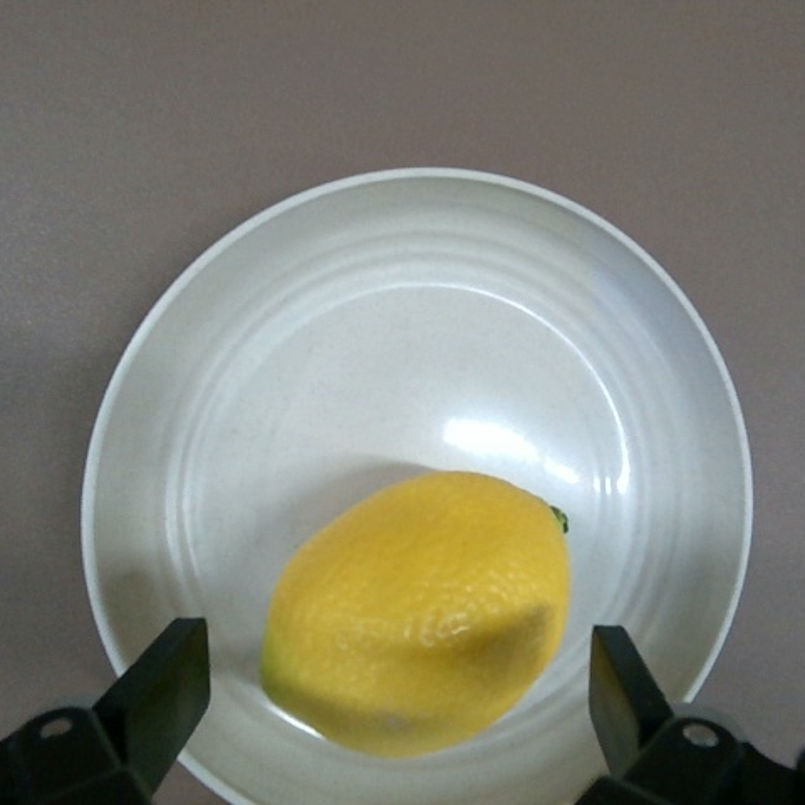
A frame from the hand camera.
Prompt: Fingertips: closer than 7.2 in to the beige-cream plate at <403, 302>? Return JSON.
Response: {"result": true}

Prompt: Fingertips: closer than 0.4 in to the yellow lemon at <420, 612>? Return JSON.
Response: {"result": false}

